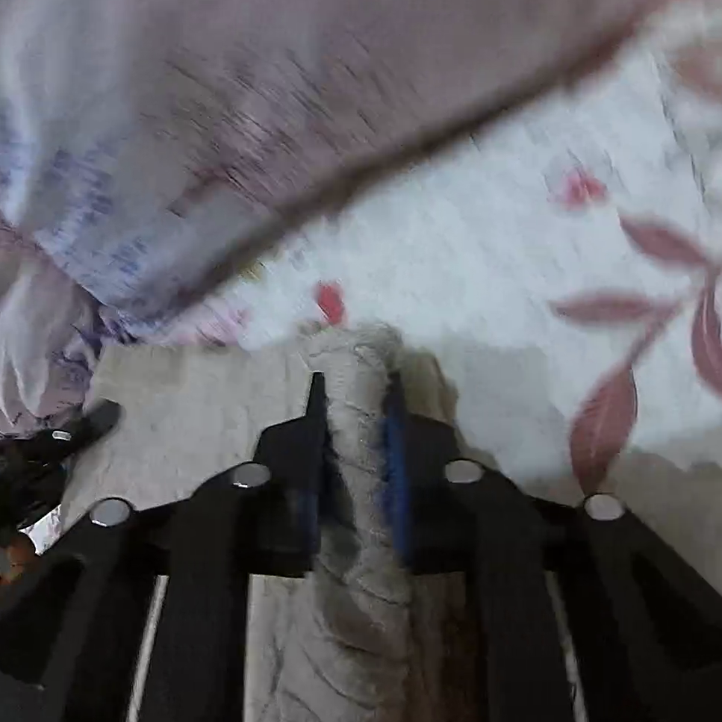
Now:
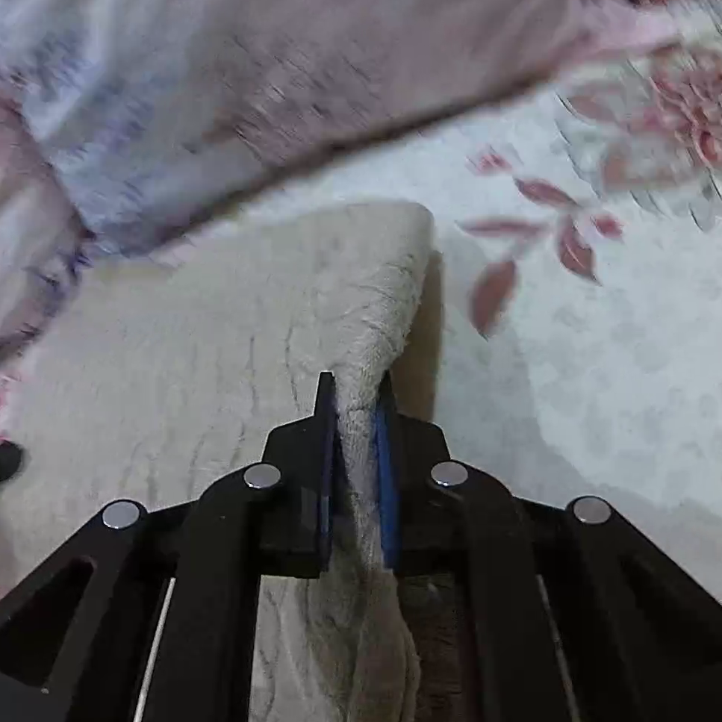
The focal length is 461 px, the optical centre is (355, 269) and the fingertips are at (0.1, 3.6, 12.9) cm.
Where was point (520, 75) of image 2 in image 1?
[599, 33]
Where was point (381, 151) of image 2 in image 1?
[422, 173]
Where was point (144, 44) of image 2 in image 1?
[70, 106]
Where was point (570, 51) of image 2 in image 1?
out of view
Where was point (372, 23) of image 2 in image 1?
[365, 2]
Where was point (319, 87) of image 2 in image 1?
[313, 107]
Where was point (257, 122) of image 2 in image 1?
[245, 166]
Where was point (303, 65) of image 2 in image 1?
[282, 83]
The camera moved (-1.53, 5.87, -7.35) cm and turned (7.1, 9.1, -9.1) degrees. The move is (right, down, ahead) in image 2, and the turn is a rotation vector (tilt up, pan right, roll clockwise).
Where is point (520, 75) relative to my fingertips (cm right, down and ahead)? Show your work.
Match in image 1: (599, 33)
Lens distortion: significant, but it mostly cancels in the depth
With the camera's turn undone = (599, 33) rotated by (-7.1, -9.1, 9.1) degrees = (529, 145)
Disparity in y = 145 - 75 = 70 px
Pixels from centre = 145 - 269 = -124 px
Depth = (focal length * move down - pixels from centre * move ahead) / disparity = (461 * 5.87 - (-124) * (-7.35)) / 70 = (2706.07 - 911.4) / 70 = 1794.67 / 70 = 25.6 cm
Right of the camera: about 10.4 cm
Down from the camera: about -12.1 cm
Offset = (right, down, depth) - fingertips = (10.4, -12.1, 25.6) - (0.1, 3.6, 12.9) = (10.3, -15.7, 12.7) cm
Would the fingertips close on that exact spot? no
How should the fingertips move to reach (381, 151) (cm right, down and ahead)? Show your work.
Match in image 1: (422, 173)
Lens distortion: small
With the camera's turn undone = (422, 173) rotated by (-7.1, -9.1, 9.1) degrees = (357, 238)
Disparity in y = 238 - 151 = 87 px
Pixels from centre = 238 - 269 = -31 px
Depth = (focal length * move down - pixels from centre * move ahead) / disparity = (461 * 5.87 - (-31) * (-7.35)) / 87 = (2706.07 - 227.85) / 87 = 2478.22 / 87 = 28.5 cm
Right of the camera: about 1.6 cm
Down from the camera: about -7.5 cm
Offset = (right, down, depth) - fingertips = (1.6, -7.5, 28.5) - (0.1, 3.6, 12.9) = (1.5, -11.1, 15.6) cm
Would the fingertips close on that exact spot? no
